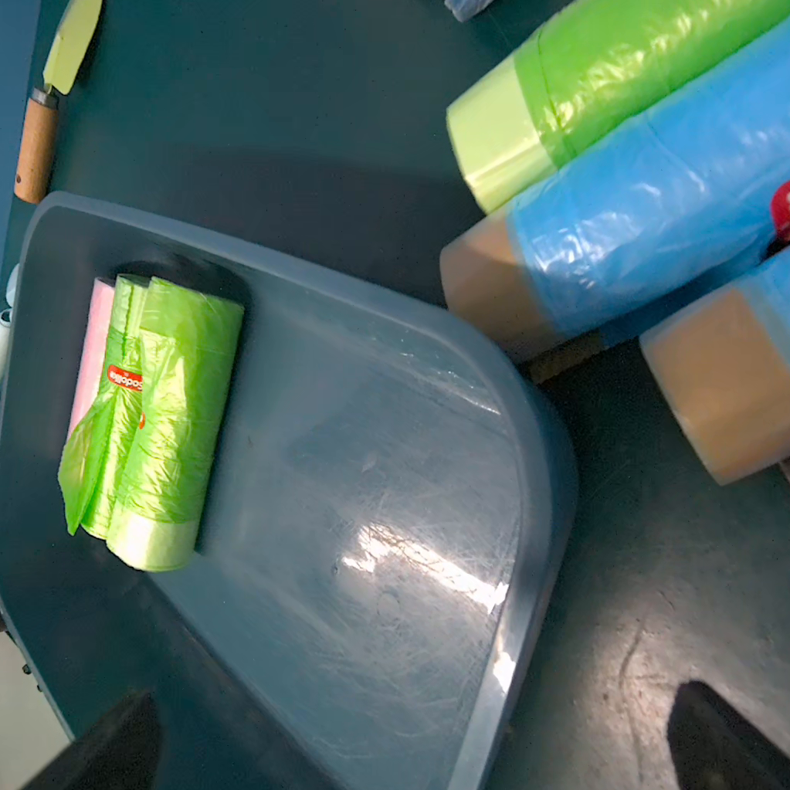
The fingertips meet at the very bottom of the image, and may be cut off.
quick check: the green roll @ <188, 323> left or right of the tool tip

Left.

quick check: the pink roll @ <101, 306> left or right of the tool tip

Left.

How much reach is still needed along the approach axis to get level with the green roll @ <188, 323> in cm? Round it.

20 centimetres.

